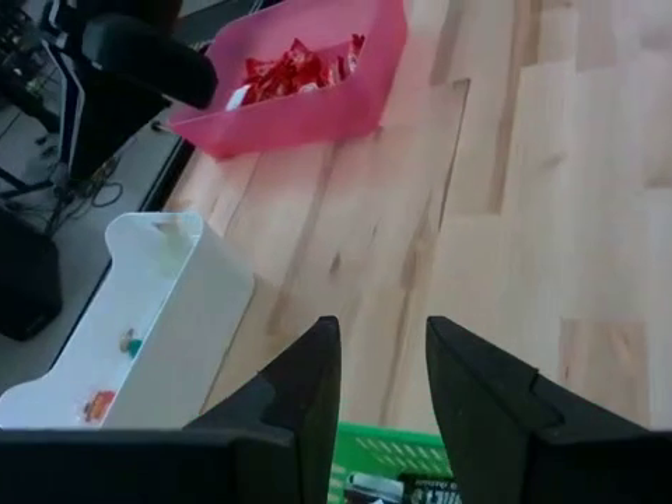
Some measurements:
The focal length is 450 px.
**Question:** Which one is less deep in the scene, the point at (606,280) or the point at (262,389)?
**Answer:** point at (262,389)

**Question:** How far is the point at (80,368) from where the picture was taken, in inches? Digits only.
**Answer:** 15.7

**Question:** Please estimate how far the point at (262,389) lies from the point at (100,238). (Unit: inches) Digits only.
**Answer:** 104.1

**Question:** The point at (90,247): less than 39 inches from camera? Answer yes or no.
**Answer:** No.

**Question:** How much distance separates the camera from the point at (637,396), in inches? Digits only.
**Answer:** 8.9

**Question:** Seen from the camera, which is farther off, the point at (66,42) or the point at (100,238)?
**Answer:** point at (100,238)

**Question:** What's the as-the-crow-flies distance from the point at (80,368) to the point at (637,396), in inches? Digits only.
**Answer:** 16.4

